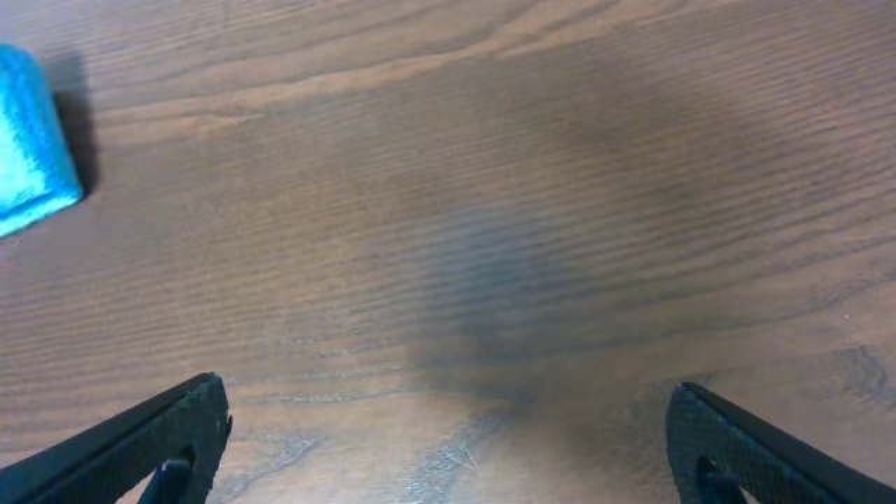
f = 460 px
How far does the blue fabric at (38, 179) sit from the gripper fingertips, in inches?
10.9
